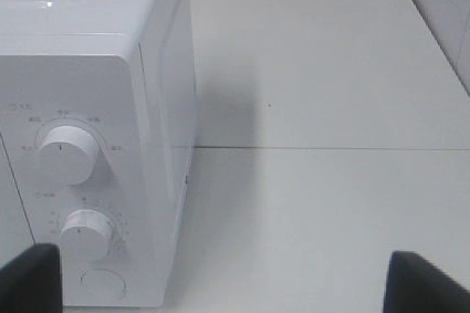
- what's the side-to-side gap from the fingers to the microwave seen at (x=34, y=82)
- Roughly 4.5 in to the left for the microwave.
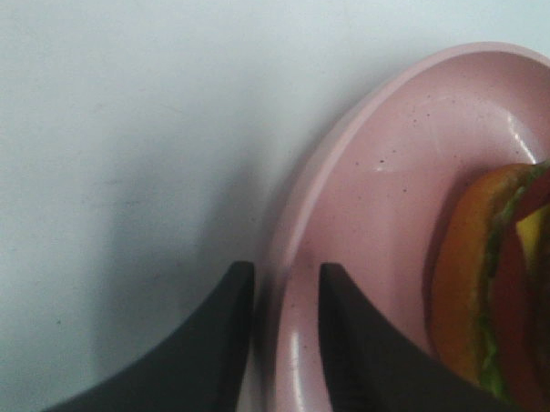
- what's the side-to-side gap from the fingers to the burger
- Roughly 2.6 in to the right for the burger.
